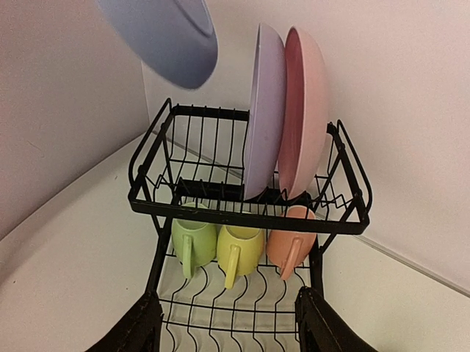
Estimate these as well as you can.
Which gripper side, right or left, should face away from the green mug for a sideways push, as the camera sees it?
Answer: right
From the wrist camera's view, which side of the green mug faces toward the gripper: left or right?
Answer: right
